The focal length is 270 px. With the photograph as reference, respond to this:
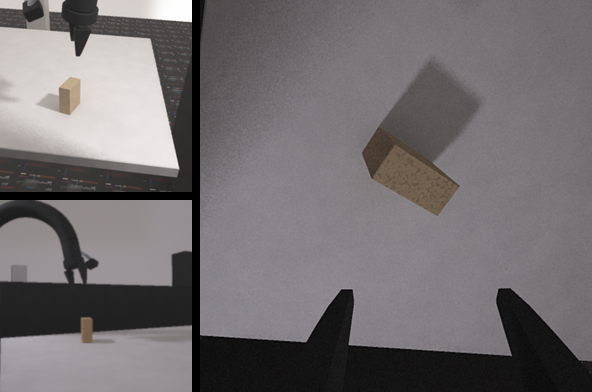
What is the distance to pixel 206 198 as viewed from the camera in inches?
10.53

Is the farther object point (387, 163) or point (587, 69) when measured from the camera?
point (587, 69)

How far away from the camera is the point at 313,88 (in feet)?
0.817

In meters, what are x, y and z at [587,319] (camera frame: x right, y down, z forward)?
(0.347, 0.223, 0.487)

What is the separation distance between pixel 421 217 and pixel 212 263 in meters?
0.238

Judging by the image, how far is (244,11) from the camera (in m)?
0.217

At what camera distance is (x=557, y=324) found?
47.2cm

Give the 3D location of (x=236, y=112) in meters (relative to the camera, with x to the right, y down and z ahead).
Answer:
(-0.144, -0.075, 0.244)

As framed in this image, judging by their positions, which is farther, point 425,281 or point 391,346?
point 391,346

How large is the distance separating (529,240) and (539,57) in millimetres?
234

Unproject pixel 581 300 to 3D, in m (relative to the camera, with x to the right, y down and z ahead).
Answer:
(0.317, 0.179, 0.461)

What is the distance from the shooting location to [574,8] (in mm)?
270

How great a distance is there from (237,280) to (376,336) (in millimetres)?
203

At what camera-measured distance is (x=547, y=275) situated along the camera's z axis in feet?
1.368

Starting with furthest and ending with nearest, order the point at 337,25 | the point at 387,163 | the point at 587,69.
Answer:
1. the point at 587,69
2. the point at 337,25
3. the point at 387,163

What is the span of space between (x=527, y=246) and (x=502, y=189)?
10.7 cm

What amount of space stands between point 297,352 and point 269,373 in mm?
68

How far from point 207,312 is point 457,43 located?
0.402 meters

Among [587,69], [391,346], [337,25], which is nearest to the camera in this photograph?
[337,25]

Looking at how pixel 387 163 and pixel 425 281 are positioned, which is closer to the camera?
pixel 387 163

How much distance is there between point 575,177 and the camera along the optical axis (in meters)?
0.354

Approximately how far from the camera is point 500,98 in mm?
290

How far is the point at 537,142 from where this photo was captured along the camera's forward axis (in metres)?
0.321
